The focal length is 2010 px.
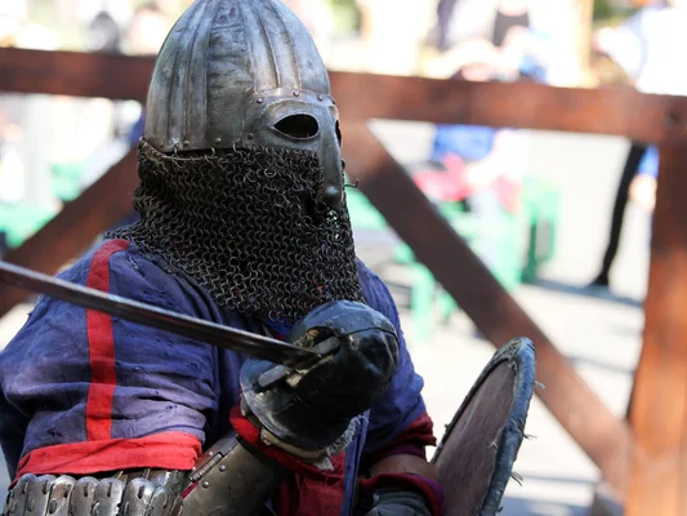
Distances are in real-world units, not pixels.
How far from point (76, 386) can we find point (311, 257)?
0.56 meters

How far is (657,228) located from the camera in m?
6.74

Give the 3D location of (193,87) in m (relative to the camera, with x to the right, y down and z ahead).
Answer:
(-0.26, -0.30, 3.54)

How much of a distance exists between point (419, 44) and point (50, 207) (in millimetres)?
8774

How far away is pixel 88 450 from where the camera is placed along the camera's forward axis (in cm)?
312

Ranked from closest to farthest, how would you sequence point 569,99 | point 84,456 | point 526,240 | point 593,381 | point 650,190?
point 84,456 → point 569,99 → point 593,381 → point 650,190 → point 526,240

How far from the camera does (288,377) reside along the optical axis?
3023 mm

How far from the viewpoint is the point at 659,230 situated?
22.1 feet

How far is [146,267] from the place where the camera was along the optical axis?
344cm

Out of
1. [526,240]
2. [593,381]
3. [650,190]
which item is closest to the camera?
[593,381]

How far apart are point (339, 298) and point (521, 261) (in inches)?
523

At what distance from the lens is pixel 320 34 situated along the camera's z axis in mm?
21605

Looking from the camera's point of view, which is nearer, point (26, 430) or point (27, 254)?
point (26, 430)

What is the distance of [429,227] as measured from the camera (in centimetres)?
676

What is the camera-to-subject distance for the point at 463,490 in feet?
11.7

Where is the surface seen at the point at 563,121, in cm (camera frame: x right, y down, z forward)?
(73, -45, 669)

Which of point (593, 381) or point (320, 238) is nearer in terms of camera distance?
point (320, 238)

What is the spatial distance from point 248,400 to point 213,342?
0.87 ft

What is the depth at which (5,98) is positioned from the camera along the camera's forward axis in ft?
61.4

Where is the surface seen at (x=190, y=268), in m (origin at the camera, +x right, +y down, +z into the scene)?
(-0.27, 0.02, 3.51)

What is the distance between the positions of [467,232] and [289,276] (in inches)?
386

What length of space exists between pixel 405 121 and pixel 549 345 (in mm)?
885

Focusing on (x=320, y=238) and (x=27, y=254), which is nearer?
(x=320, y=238)
